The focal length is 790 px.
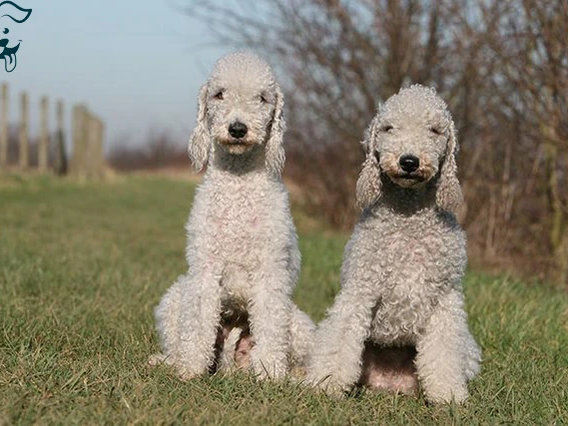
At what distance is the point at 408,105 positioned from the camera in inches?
175

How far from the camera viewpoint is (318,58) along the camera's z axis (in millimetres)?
11802

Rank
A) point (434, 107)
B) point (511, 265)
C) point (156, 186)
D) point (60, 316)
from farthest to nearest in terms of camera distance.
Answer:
point (156, 186), point (511, 265), point (60, 316), point (434, 107)

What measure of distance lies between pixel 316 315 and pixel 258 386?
8.67ft

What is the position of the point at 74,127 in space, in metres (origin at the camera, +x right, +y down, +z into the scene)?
(-8.41, -3.44, 31.66)

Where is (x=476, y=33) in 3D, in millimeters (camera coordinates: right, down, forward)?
(2086, -1946, 8590)

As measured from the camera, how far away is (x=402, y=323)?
15.0 feet

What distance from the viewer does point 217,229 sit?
15.1 feet

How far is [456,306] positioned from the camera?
4.58m

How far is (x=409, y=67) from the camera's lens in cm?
1108

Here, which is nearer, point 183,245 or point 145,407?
point 145,407

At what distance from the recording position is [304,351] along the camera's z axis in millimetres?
4951

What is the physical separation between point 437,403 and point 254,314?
1.16 metres

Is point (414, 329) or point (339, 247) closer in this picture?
point (414, 329)

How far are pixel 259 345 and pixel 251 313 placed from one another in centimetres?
19

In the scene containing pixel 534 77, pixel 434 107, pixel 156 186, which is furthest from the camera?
pixel 156 186

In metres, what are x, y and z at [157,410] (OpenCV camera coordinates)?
(-0.56, 0.87, 3.48)

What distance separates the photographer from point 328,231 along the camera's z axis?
44.5 ft

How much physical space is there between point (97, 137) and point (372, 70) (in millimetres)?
27202

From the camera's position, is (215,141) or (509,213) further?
(509,213)

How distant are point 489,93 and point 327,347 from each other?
5973 millimetres

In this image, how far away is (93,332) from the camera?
5269 mm

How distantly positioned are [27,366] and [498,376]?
2781 millimetres
